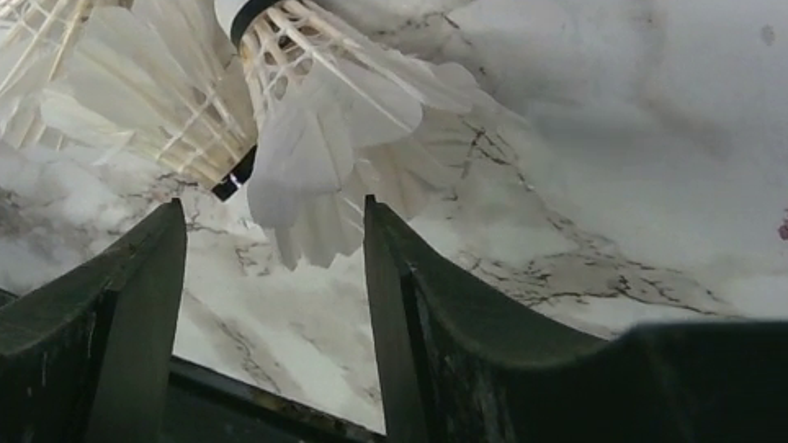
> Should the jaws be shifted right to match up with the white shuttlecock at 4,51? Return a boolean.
False
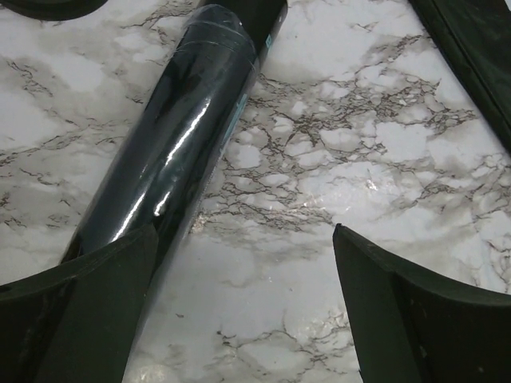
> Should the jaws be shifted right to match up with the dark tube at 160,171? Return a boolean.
False
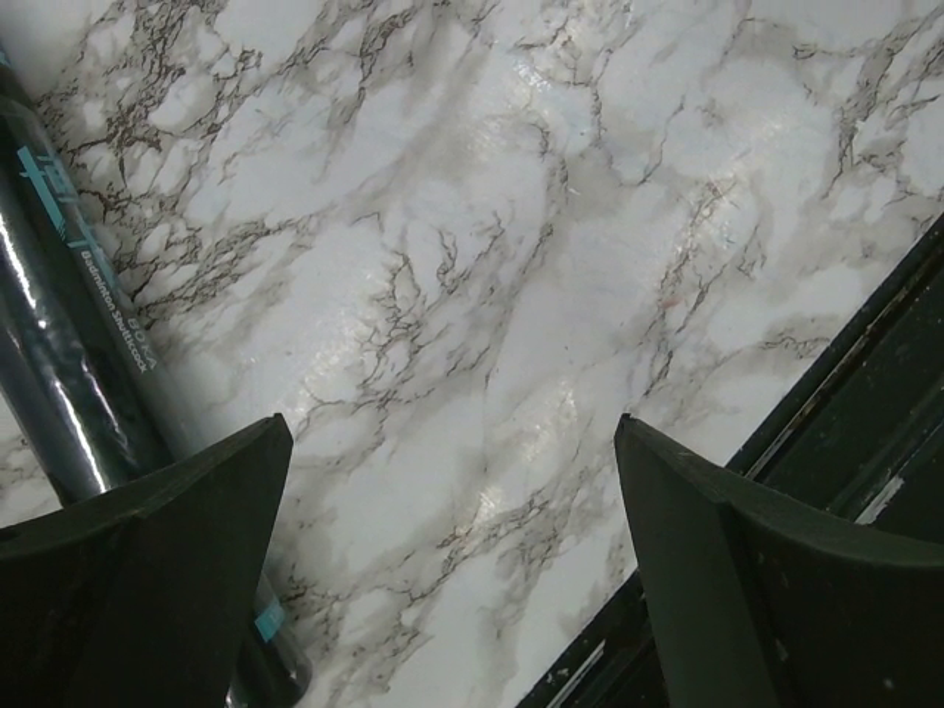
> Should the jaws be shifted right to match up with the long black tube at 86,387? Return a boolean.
False
